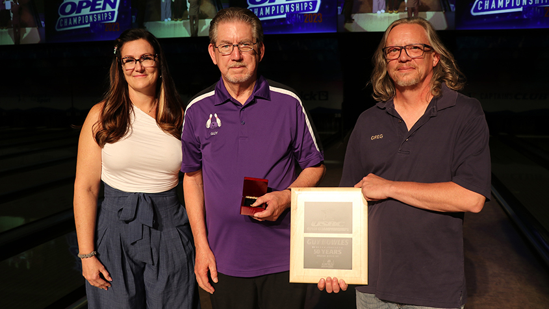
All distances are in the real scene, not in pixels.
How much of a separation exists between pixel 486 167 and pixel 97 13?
803 centimetres

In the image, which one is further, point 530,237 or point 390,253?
point 530,237

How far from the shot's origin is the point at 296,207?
108cm

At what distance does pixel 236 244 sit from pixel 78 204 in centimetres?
57

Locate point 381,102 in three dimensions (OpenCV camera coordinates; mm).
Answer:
(343, -168, 1218)

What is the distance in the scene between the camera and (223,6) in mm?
6840

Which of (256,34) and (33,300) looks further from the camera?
(33,300)

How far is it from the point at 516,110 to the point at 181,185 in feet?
26.0

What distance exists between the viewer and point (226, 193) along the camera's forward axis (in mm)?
1208

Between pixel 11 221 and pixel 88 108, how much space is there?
7.72 meters

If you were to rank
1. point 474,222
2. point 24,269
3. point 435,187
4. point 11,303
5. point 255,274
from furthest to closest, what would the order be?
point 474,222
point 24,269
point 11,303
point 255,274
point 435,187

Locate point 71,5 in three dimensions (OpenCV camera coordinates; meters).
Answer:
(-4.05, -2.98, 7.56)

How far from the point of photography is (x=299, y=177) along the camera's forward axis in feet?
4.10

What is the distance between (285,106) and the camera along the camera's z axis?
4.06 feet

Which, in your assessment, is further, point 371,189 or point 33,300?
point 33,300

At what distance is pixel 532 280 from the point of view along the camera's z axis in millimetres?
2387

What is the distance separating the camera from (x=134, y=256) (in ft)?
4.23

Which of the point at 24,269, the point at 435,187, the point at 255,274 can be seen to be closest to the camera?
the point at 435,187

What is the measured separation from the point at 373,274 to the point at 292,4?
230 inches

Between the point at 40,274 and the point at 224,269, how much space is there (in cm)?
186

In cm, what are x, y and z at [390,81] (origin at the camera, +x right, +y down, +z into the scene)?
(39, -24, 127)

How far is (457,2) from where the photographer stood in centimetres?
584

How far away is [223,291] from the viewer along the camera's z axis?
1237 millimetres
